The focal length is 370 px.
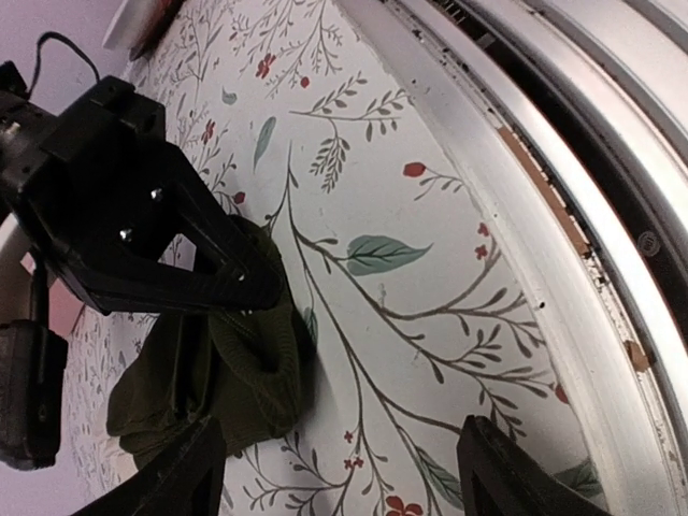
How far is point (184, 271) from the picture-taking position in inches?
5.10

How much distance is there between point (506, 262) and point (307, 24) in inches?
6.79

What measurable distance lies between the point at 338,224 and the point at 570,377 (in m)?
0.098

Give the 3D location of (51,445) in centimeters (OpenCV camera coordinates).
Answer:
(-11.4, 7.6, 9.9)

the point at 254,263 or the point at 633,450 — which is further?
the point at 254,263

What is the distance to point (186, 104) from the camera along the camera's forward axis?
27.4cm

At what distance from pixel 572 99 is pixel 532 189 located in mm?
34

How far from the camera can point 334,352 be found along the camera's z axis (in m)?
0.133

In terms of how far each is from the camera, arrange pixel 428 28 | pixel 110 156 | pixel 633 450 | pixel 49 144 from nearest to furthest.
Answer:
pixel 633 450
pixel 49 144
pixel 110 156
pixel 428 28

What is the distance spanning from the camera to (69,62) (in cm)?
54.7

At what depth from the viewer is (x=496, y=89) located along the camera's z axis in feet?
0.405

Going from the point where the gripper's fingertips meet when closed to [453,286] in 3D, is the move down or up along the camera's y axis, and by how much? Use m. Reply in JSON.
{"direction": "up", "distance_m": 0.042}

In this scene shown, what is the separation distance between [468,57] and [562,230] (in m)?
0.084

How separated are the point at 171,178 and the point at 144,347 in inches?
5.30

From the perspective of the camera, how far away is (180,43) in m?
0.341

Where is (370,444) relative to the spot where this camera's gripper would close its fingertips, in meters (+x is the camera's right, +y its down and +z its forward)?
(0.010, 0.015, 0.023)

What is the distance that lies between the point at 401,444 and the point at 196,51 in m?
0.352

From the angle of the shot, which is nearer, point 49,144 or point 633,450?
point 633,450

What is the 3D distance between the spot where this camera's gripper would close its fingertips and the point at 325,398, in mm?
40

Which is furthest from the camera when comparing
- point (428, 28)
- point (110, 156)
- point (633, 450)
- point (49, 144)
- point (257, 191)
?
point (257, 191)

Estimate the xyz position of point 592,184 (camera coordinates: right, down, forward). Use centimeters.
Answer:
(8.2, -2.2, 9.8)

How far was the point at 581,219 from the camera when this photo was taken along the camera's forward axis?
0.326 ft

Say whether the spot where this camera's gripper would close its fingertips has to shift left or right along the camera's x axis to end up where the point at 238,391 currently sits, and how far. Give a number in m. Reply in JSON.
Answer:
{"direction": "left", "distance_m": 0.047}

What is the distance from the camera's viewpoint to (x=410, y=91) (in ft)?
0.429

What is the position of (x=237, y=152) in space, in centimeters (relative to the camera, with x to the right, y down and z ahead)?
(-6.0, -5.9, 20.2)

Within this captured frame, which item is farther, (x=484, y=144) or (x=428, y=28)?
(x=428, y=28)

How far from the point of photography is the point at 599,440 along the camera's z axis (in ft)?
0.235
